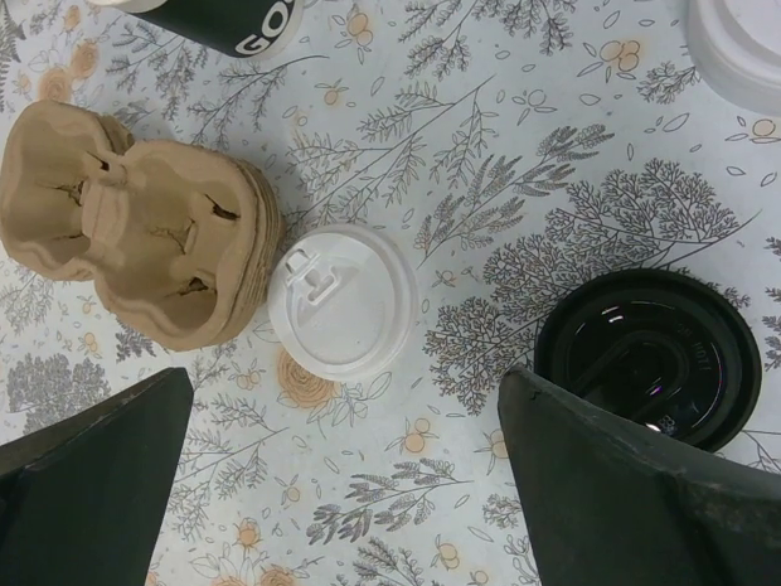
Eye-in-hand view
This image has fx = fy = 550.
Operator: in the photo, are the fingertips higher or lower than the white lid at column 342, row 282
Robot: lower
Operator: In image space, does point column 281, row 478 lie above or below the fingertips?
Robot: below
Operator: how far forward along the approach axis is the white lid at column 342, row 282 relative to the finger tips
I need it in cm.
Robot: approx. 12 centimeters
